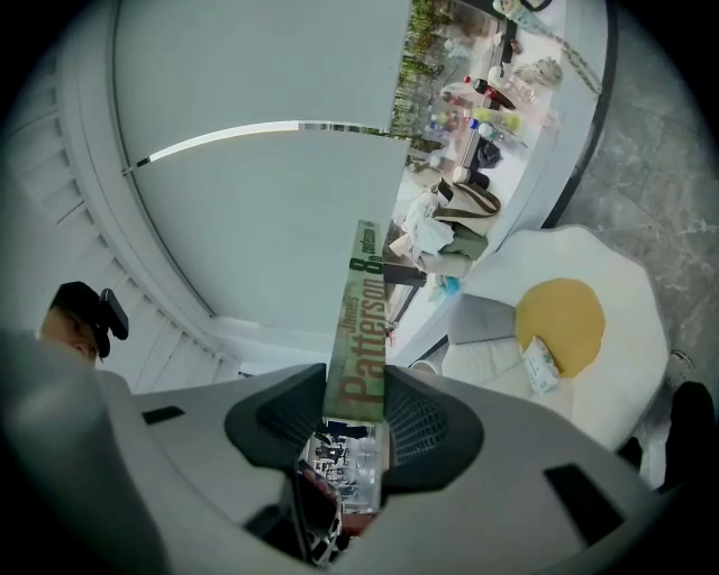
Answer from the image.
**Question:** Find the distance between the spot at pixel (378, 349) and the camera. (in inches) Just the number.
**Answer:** 4.4

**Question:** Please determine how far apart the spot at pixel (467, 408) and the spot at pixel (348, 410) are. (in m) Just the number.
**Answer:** 0.068

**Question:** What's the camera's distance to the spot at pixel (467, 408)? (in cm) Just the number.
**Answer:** 5.3

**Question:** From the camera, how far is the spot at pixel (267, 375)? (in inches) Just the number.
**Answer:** 3.1

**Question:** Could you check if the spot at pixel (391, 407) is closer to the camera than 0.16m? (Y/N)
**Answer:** Y.

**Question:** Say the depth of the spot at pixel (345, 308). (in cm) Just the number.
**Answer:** 12.8

